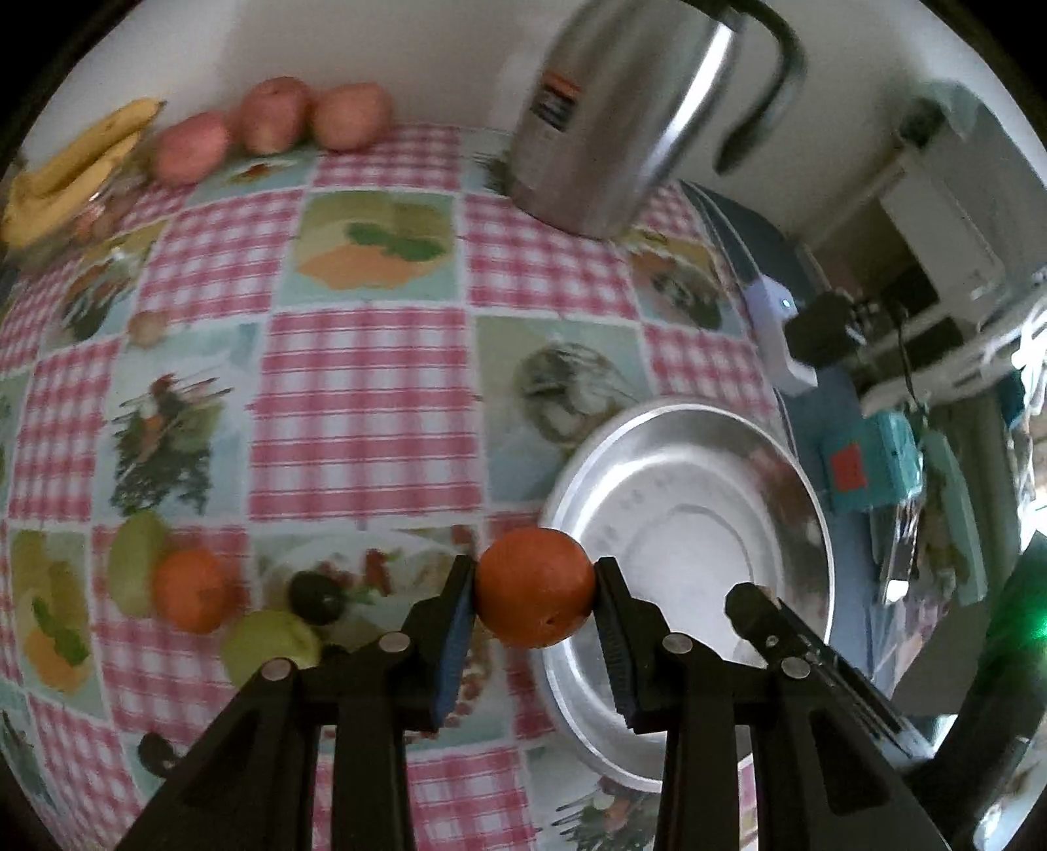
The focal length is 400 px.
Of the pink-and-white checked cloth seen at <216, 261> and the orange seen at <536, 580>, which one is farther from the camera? The pink-and-white checked cloth is further.
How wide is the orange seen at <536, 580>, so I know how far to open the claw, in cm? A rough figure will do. About 3 cm, judging by the image.
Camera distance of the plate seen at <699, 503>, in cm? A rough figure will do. Approximately 25 cm.
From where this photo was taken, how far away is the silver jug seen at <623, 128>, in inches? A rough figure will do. The depth is 8 in.
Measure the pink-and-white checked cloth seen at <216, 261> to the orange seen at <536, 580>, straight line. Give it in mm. Roughly 288 mm.
